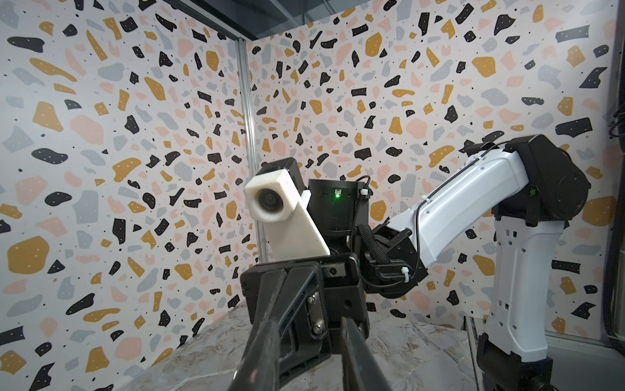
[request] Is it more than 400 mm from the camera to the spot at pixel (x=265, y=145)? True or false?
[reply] True.
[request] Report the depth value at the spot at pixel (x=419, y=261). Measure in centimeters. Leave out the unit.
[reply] 27.0
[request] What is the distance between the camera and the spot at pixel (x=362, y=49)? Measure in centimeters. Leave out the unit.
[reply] 77.4
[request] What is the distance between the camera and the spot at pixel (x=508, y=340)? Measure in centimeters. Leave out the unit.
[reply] 34.1
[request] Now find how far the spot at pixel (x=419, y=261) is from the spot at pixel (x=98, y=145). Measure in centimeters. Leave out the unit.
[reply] 71.1
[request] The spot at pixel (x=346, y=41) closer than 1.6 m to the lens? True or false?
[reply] True.
